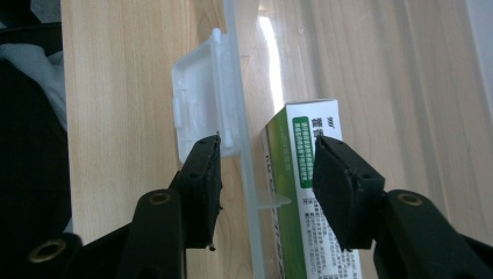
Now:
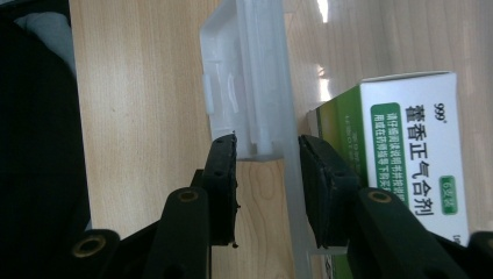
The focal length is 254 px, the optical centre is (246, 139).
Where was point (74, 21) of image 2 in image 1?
[67, 56]
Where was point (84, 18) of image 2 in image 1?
[75, 54]
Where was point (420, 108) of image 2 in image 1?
[319, 119]
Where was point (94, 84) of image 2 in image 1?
[82, 108]
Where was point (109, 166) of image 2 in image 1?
[93, 179]
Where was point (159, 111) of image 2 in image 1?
[140, 130]
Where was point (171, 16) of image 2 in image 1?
[152, 56]
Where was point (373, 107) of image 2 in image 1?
[294, 119]
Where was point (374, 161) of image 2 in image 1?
[296, 151]
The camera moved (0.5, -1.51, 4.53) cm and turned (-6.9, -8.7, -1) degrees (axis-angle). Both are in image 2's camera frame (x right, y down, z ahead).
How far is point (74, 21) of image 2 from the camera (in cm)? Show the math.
Same point in image 1: (67, 56)
Lens distortion: small
Without the rotation = (67, 56) rotated by (6.9, 8.7, 1) degrees = (115, 27)
Parallax in x = 115 - 74 = 41 px
Pixels from centre = 115 - 246 = -131 px
Depth = (focal length · move right - pixels from centre · move ahead) / parallax = (254 · 0.5 - (-131) · 4.53) / 41 = (127 - (-593.43)) / 41 = 720.43 / 41 = 17.6 cm
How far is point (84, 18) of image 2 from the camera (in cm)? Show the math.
Same point in image 1: (75, 54)
Lens distortion: small
Without the rotation = (75, 54) rotated by (6.9, 8.7, 1) degrees = (121, 25)
Parallax in x = 121 - 84 = 37 px
Pixels from centre = 121 - 246 = -125 px
Depth = (focal length · move right - pixels from centre · move ahead) / parallax = (254 · 0.5 - (-125) · 4.53) / 37 = (127 - (-566.25)) / 37 = 693.25 / 37 = 18.7 cm
